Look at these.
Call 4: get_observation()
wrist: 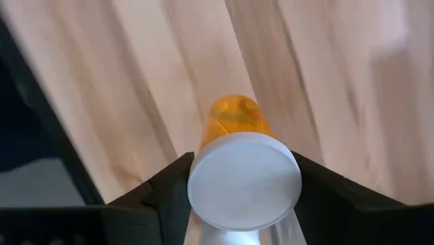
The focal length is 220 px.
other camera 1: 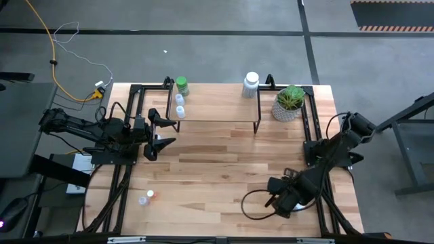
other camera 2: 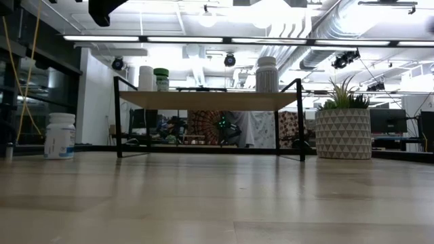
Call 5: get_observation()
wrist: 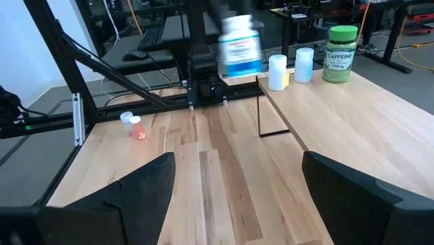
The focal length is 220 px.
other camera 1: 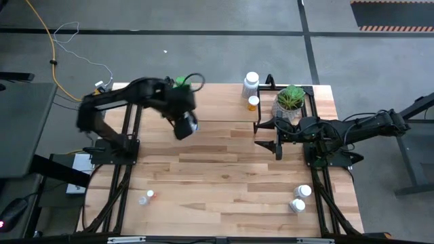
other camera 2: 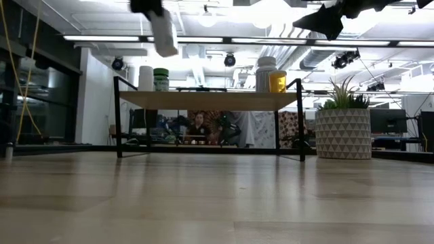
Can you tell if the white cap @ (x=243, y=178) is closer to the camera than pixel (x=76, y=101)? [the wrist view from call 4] yes
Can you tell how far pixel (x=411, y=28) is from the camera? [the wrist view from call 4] roughly 7 inches
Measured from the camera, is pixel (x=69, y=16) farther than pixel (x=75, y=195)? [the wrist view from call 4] no
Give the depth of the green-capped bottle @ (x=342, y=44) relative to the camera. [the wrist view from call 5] roughly 15 inches
